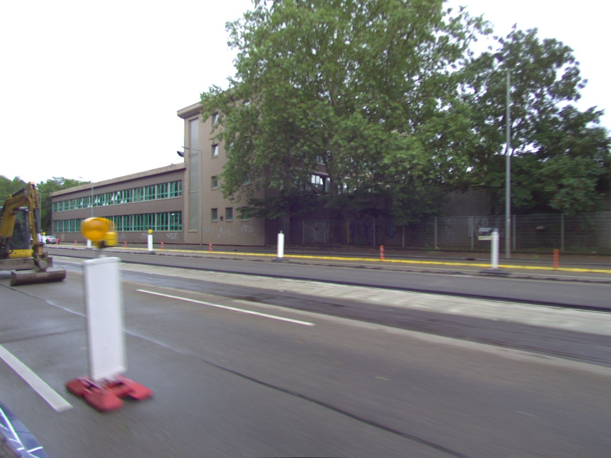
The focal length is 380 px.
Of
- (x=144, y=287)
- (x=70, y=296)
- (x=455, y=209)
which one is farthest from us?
(x=455, y=209)

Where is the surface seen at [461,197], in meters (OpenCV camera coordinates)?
(12.43, -2.43, 30.46)

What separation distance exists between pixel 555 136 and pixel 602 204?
4619 mm

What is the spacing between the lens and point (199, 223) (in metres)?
46.1

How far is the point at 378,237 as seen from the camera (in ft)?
115

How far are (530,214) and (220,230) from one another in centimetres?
3044

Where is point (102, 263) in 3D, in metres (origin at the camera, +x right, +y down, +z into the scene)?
(-10.63, 1.78, 19.90)

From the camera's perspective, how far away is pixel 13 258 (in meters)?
13.9

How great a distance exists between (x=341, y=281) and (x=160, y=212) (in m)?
46.9

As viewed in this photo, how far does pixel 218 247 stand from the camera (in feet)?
143

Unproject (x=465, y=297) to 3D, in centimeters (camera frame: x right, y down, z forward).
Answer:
(344, 142, 820)

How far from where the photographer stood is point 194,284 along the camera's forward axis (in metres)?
11.3

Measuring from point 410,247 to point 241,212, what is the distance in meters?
19.0

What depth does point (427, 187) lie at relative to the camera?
1126 inches

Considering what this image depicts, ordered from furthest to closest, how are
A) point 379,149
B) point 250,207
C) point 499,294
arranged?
point 250,207
point 379,149
point 499,294

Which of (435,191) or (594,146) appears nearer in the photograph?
(594,146)

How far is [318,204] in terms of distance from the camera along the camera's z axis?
38098 millimetres

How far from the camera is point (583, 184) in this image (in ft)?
64.5

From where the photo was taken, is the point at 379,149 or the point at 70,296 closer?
the point at 70,296

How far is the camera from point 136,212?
57.2m

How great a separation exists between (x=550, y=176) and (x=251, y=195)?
23.0 m

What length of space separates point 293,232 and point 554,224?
21469 millimetres

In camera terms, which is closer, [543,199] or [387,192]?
[543,199]
